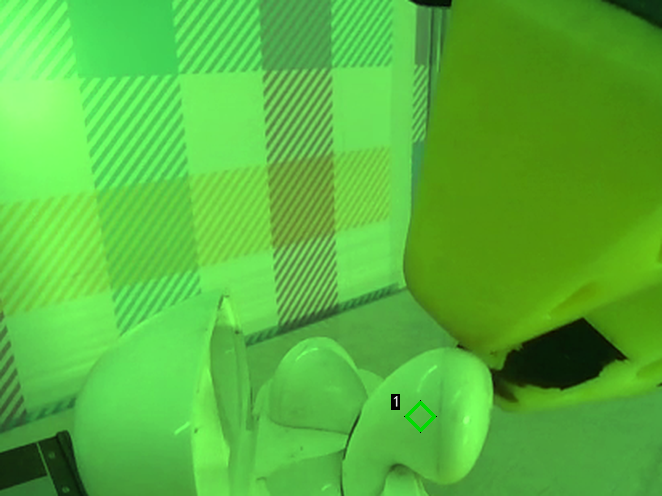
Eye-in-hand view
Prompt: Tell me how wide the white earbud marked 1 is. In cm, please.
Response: 1.7 cm, roughly.

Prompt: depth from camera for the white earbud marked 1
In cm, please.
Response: Somewhere near 6.6 cm.

